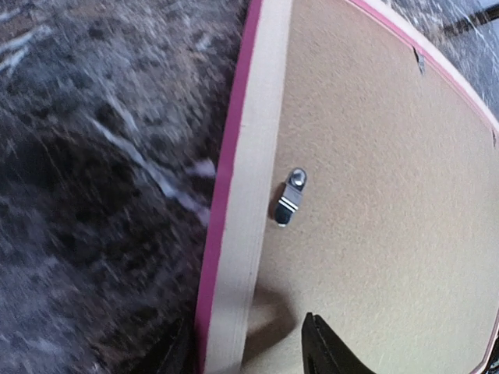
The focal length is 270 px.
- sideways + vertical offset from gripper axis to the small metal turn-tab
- 1.7 centimeters right and 3.8 centimeters up in the tool frame.
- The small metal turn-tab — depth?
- 10.8 centimeters, roughly.
